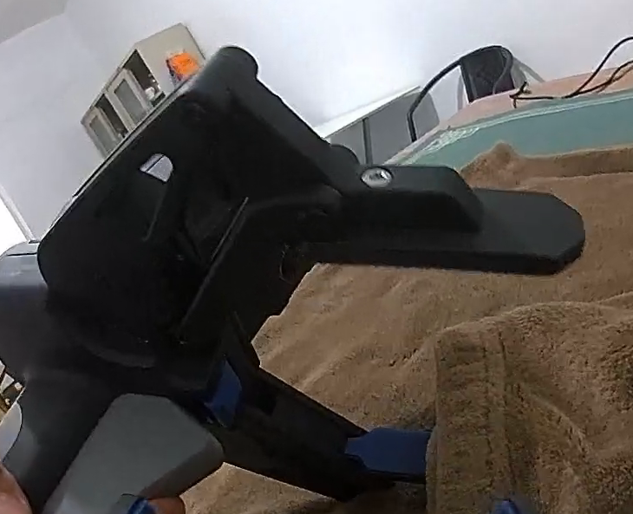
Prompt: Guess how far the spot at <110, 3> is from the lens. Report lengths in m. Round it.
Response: It's about 3.7 m away.

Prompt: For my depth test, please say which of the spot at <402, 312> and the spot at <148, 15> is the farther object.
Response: I'd go with the spot at <148, 15>.

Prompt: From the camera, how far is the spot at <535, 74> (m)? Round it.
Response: 2.1 m.

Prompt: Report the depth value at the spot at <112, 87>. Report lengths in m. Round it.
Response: About 3.7 m.

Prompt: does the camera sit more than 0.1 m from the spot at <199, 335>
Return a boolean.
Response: True

